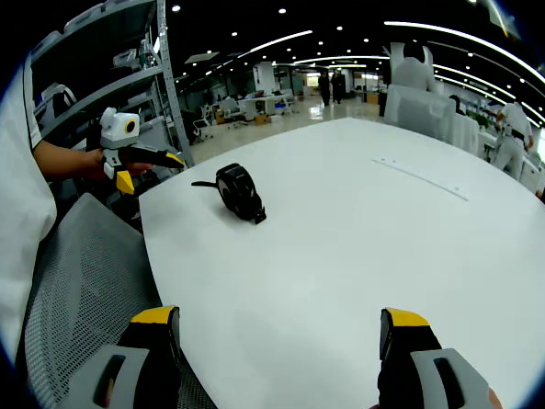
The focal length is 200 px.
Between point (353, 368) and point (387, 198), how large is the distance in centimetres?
28.6

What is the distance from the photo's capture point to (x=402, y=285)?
0.177 metres

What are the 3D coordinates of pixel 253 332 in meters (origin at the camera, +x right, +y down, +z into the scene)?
(-0.021, 0.132, 0.170)

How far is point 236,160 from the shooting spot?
622mm

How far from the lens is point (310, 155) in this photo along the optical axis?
1.791 ft

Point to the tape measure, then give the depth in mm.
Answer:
(237, 189), 325 mm

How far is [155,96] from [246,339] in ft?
6.068

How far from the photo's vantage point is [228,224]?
1.123ft

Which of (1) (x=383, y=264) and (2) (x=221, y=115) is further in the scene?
(2) (x=221, y=115)

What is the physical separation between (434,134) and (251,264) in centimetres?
111.0

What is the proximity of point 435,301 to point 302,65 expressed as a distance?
22.709ft

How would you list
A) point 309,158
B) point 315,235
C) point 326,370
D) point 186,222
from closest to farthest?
point 326,370 → point 315,235 → point 186,222 → point 309,158

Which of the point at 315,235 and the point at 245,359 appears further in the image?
the point at 315,235

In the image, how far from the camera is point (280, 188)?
1.353ft

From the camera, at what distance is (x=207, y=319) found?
0.186 metres

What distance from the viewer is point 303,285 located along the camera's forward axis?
0.683 ft

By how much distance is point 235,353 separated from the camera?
0.151 m

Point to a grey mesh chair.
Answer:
(77, 284)

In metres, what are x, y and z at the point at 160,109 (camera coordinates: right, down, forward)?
(-0.996, -0.843, 1.369)
